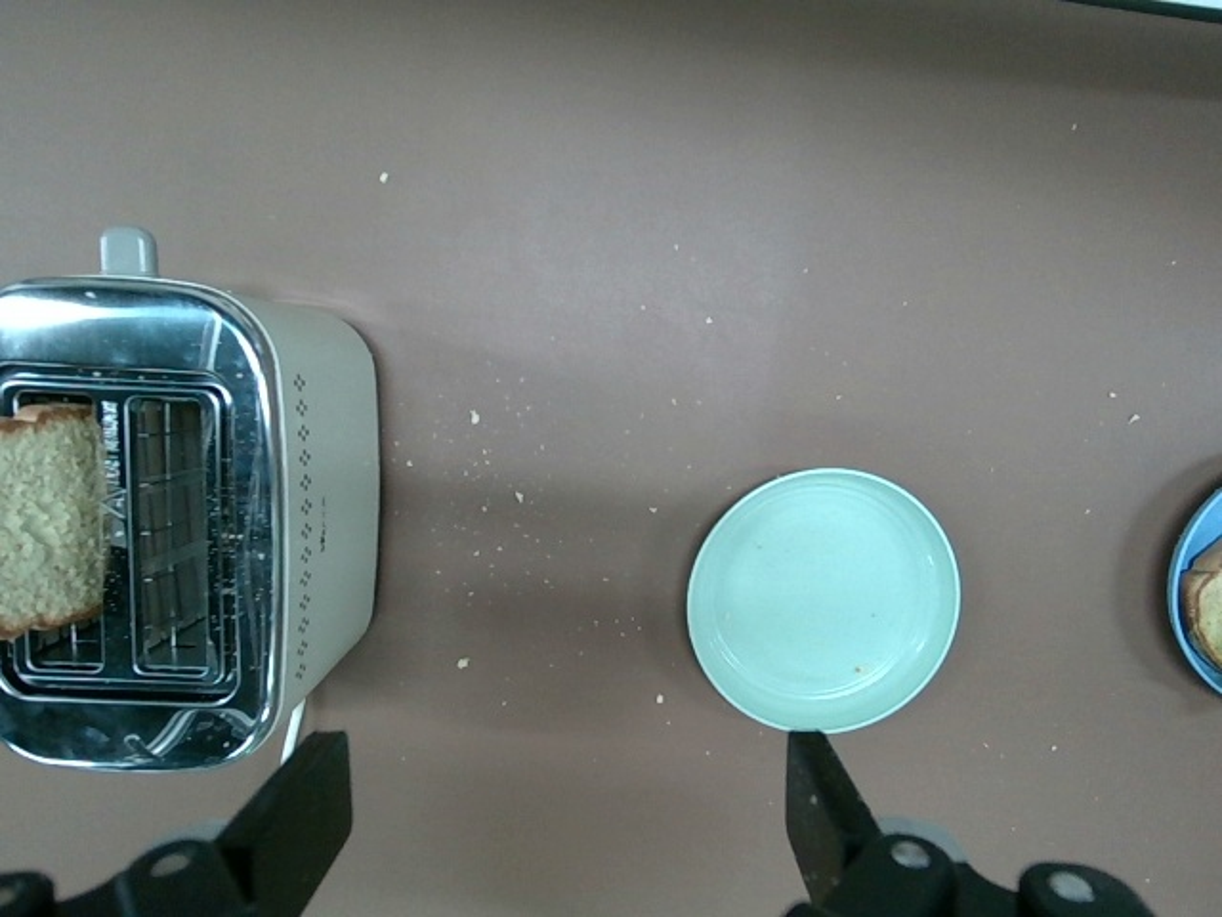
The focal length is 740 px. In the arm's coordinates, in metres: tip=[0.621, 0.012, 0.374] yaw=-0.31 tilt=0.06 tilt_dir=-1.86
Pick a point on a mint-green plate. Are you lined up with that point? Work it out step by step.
Mint-green plate: at (821, 602)
Going straight down, the gripper lands at: (602, 474)
Offset right in the picture ≈ 0.161 m
Offset up in the picture ≈ -0.100 m
Picture right, in the arm's axes = (cos(yaw), sin(yaw)) = (cos(-0.31), sin(-0.31)) = (0.952, -0.305)
Picture up, in the arm's axes = (-sin(yaw), cos(yaw)) = (0.305, 0.952)
Move = offset right · picture right + offset up · picture up = 0.161 · (0.952, -0.305) + (-0.100) · (0.305, 0.952) = (0.123, -0.144) m
Goal = tip + move = (0.621, 0.012) + (0.123, -0.144) = (0.744, -0.132) m
Distance to move = √(0.123² + (-0.144)²) = 0.189 m
Lined up (within 0.02 m)? 0.189 ≥ 0.02, so no
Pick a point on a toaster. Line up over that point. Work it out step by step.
Toaster: at (182, 518)
Going straight down, the gripper lands at: (602, 474)
Offset right in the picture ≈ -0.215 m
Offset up in the picture ≈ 0.008 m, ignoring height (the point only appears below the landing spot because of the viewpoint)
Picture right, in the arm's axes = (cos(yaw), sin(yaw)) = (cos(-0.31), sin(-0.31)) = (0.952, -0.305)
Picture up, in the arm's axes = (-sin(yaw), cos(yaw)) = (0.305, 0.952)
Move = offset right · picture right + offset up · picture up = -0.215 · (0.952, -0.305) + 0.008 · (0.305, 0.952) = (-0.202, 0.073) m
Goal = tip + move = (0.621, 0.012) + (-0.202, 0.073) = (0.419, 0.085) m
Distance to move = √((-0.202)² + 0.073²) = 0.215 m
Lined up before the move (within 0.02 m)? 0.215 ≥ 0.02, so no
